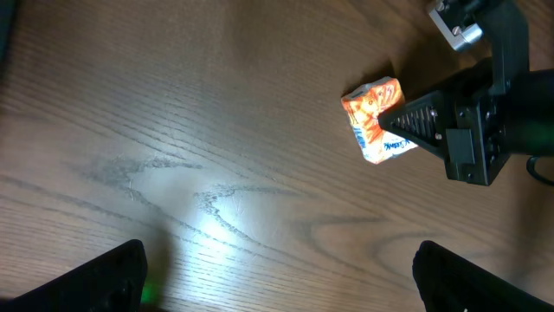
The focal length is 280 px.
Which way, and how far, should the hand shift sideways to be centered on the orange-red packet?
1. 9 centimeters to the left
2. 9 centimeters to the right
2. 9 centimeters to the right
wrist camera: gripper needs up or down to point at the orange-red packet?
1. up
2. down
1. up
What depth would a depth sensor at the camera report for the orange-red packet?
1. 26 centimeters
2. 49 centimeters
3. 183 centimeters
4. 95 centimeters
1. 26 centimeters
